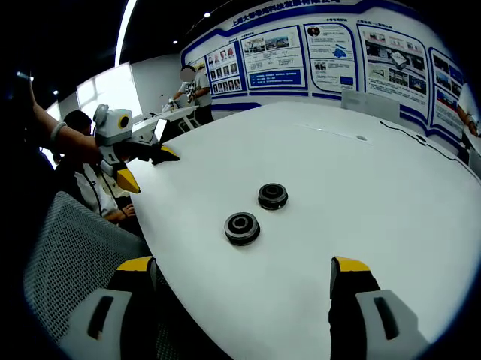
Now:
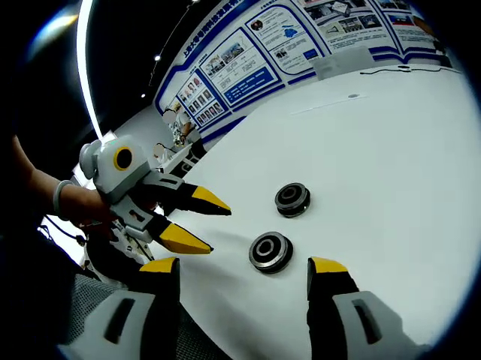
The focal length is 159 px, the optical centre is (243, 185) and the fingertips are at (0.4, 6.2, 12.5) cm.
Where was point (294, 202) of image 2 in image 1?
[273, 198]
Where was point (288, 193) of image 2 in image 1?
[271, 190]
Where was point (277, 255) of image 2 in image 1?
[247, 232]
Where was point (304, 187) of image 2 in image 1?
[285, 190]
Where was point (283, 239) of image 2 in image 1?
[255, 222]
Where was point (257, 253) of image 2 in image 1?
[232, 224]
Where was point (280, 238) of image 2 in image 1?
[254, 220]
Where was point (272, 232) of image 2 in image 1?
[248, 214]
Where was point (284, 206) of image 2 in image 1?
[264, 198]
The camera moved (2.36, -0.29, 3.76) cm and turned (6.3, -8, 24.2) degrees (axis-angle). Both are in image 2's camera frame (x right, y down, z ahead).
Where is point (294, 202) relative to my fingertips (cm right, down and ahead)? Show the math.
Same point in image 1: (273, 198)
Lens distortion: small
With the camera's turn undone = (273, 198) rotated by (-6.3, 8, -24.2) degrees = (303, 197)
Disparity in x = 303 - 294 = 9 px, too small to triangulate
Estimated depth ≈ 17.3 cm
Right of the camera ≈ 5.7 cm
Down from the camera ≈ 1.9 cm
Offset = (right, down, depth) - fingertips = (5.7, 1.9, 17.3) - (0.4, 6.2, 12.5) = (5.3, -4.3, 4.8) cm
Between the fingers? no
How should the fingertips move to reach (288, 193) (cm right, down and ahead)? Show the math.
Same point in image 1: (271, 190)
Lens distortion: small
With the camera's turn undone = (271, 190) rotated by (-6.3, 8, -24.2) degrees = (297, 190)
Disparity in x = 297 - 288 = 9 px, too small to triangulate
Estimated depth ≈ 19.0 cm
Right of the camera = (x - centre x) · depth / focal length = (288 - 243) · 19.0 / 159 = 5.4 cm
Down from the camera = (y - centre y) · depth / focal length = (193 - 185) · 19.0 / 159 = 1.0 cm
Offset = (right, down, depth) - fingertips = (5.4, 1.0, 19.0) - (0.4, 6.2, 12.5) = (5.0, -5.2, 6.5) cm
Between the fingers? no
